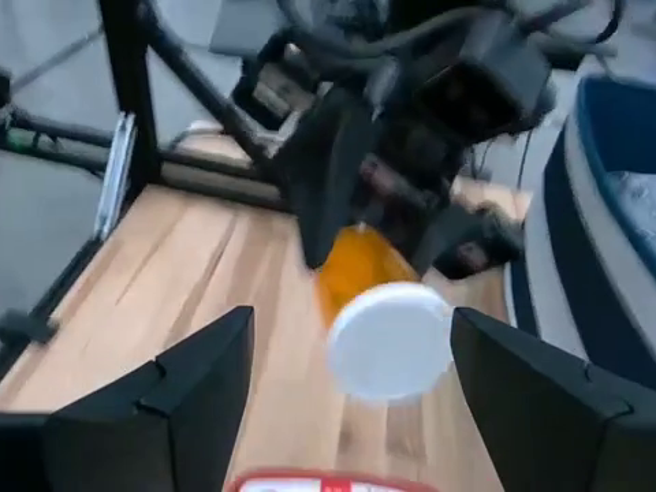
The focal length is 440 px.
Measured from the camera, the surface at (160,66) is 53.5 cm away.
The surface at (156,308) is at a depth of 48.7 cm.
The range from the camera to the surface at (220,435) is 7.9 cm.
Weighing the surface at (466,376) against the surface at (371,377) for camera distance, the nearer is the surface at (466,376).
